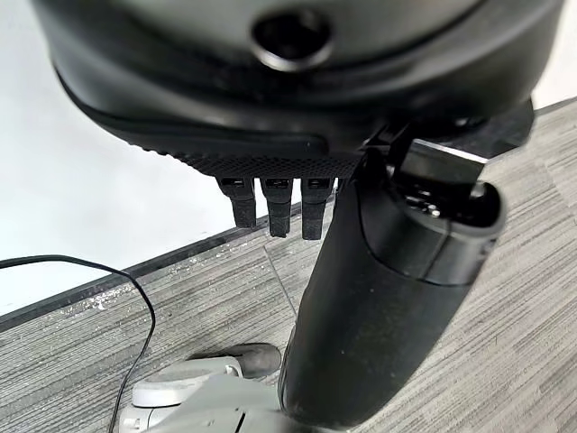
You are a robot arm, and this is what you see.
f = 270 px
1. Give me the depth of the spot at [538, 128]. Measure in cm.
It's 90 centimeters away.
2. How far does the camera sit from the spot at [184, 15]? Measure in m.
I'd estimate 0.04 meters.
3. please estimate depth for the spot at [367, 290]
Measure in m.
0.07 meters or so.
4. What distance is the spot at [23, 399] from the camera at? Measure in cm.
Close to 48 centimeters.
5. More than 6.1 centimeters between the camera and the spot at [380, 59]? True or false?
false
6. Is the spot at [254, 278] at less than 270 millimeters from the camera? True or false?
false
